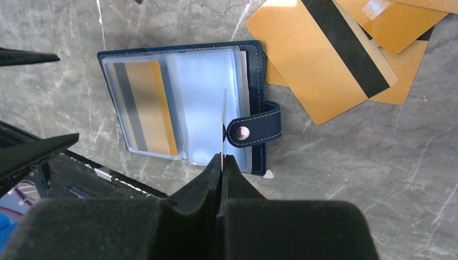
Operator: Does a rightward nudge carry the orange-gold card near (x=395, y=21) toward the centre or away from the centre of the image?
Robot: away from the centre
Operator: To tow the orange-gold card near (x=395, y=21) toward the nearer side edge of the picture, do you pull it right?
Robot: yes
